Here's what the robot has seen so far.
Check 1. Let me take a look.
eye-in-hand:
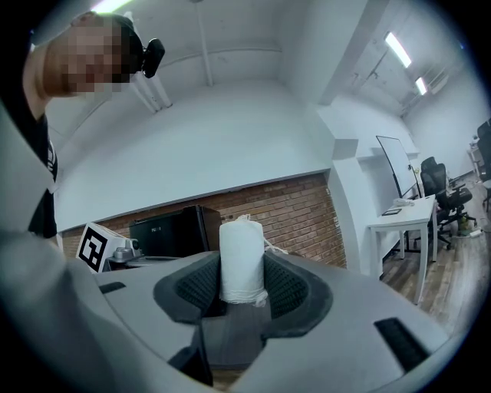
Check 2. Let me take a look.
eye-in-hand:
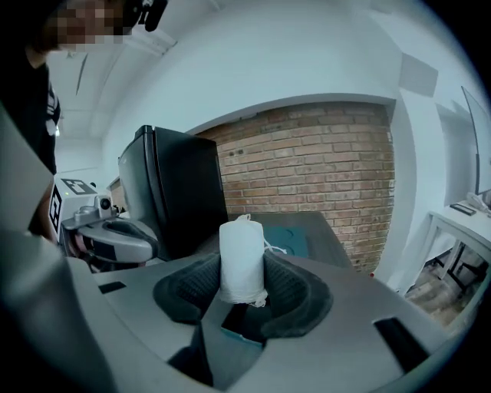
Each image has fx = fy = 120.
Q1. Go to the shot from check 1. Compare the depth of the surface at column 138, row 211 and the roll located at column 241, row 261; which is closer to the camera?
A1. The roll located at column 241, row 261 is the nearer one.

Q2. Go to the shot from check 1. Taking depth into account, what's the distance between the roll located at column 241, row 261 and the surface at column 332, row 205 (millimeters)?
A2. Around 1342 mm, point to point.

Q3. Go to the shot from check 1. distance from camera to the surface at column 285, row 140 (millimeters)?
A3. Close to 1077 mm.

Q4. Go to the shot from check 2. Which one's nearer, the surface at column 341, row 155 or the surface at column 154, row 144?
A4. The surface at column 154, row 144 sits closer.

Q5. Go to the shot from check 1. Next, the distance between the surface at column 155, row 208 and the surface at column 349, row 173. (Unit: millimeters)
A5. Estimated: 2042 mm.

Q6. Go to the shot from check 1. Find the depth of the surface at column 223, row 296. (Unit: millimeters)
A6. Close to 77 mm.

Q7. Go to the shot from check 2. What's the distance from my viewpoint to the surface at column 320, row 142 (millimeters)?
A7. Roughly 589 mm.

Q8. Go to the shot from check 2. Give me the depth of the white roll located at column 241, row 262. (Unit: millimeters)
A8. The camera is 86 mm from the white roll located at column 241, row 262.

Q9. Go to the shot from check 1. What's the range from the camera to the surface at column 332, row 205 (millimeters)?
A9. Somewhere near 1051 mm.

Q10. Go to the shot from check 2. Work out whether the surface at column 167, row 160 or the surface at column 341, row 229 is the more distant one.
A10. The surface at column 341, row 229 is the more distant one.

